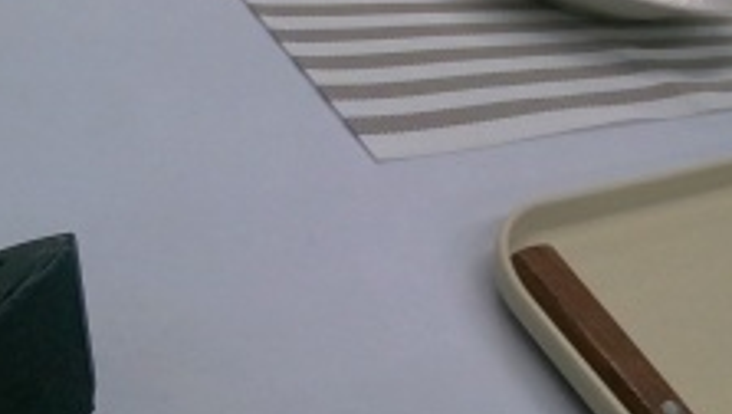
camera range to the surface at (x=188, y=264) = 0.200 m
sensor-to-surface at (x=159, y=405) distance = 0.164 m
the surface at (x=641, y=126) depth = 0.327 m
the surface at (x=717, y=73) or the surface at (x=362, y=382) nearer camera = the surface at (x=362, y=382)
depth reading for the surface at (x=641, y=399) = 0.177 m
